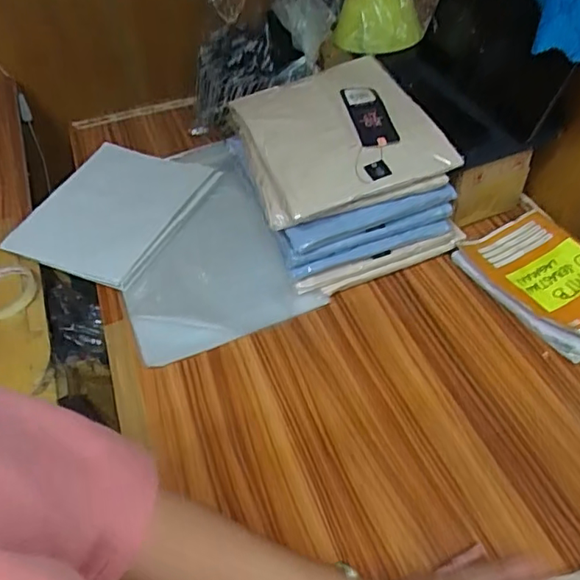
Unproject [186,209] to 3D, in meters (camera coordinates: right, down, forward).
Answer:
(-0.152, -0.118, 0.820)

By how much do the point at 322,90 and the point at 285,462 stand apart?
0.473 m

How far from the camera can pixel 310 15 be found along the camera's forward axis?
77.4 cm

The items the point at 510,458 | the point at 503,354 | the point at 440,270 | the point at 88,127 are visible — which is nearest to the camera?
the point at 510,458

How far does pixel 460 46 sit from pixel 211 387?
24.88 inches

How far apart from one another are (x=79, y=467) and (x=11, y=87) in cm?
112.5

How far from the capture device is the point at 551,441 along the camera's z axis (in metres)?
0.555

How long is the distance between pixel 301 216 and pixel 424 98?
397 millimetres

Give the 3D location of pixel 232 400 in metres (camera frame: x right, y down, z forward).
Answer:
(-0.063, 0.121, 0.600)

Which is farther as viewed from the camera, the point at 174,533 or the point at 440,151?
the point at 440,151

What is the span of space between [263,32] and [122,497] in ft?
2.397

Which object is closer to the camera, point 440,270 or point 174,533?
point 174,533

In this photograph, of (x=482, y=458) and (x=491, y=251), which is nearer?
(x=482, y=458)

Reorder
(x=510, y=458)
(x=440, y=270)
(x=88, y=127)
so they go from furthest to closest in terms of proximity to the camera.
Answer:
1. (x=88, y=127)
2. (x=440, y=270)
3. (x=510, y=458)

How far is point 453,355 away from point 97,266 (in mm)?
463

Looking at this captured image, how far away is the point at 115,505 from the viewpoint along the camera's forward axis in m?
0.337

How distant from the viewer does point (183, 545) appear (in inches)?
13.86

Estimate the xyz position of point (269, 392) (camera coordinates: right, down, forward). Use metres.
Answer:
(-0.023, 0.112, 0.599)

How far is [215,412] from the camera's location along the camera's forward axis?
0.596 metres

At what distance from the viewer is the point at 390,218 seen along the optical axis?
666 mm

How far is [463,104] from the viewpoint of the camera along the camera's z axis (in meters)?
0.900

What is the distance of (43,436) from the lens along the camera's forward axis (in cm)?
31.7

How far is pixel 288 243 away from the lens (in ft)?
2.133
